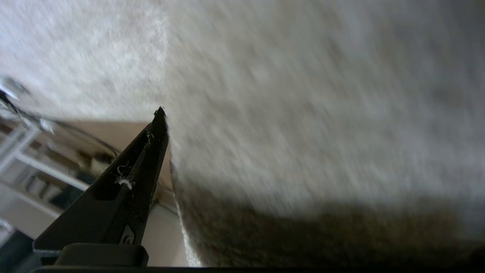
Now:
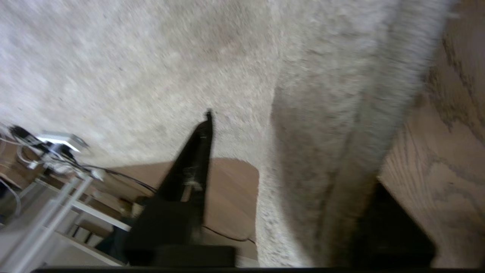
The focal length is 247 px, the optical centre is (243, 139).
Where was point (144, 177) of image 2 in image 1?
[101, 134]
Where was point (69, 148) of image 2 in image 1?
[6, 94]
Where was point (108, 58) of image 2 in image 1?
out of view
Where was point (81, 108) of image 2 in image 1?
[7, 45]
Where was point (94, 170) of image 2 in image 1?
[43, 120]
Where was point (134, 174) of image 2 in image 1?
[89, 129]
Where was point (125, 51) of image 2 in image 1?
out of view
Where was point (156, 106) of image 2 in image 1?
[97, 55]
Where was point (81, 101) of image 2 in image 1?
[4, 36]
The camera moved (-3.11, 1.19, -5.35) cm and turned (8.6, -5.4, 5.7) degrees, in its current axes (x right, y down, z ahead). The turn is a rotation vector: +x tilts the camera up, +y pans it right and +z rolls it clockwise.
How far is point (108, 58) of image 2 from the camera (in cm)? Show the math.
Match in image 1: out of view, so can't triangulate
Depth by eye ≈ 38.5 cm
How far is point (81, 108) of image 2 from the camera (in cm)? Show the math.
Match in image 1: (7, 45)
Lens distortion: small
With the camera's turn undone = (7, 45) rotated by (-8.6, 5.4, -5.7) degrees = (50, 111)
Parallax in x = 50 − 81 = -31 px
Pixels from centre = 50 − 243 = -193 px
Depth = (focal length × move right − pixels from centre × move ahead) / parallax = (247 × (-3.11) − (-193) × (-5.35)) / (-31) = (-768.17 − 1032.55) / (-31) = -1800.72 / (-31) = 58.1 cm
